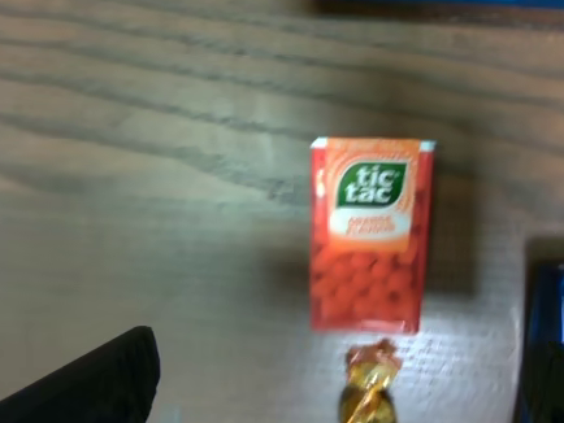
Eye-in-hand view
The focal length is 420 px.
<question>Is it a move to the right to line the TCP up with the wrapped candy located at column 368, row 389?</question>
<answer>Yep</answer>
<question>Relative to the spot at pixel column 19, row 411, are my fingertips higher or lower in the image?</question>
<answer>Higher</answer>
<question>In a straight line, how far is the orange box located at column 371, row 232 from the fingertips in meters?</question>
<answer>Around 0.047 m</answer>
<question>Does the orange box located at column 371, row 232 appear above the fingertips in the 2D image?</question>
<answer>Yep</answer>
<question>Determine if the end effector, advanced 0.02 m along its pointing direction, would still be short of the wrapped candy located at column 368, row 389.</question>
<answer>Yep</answer>
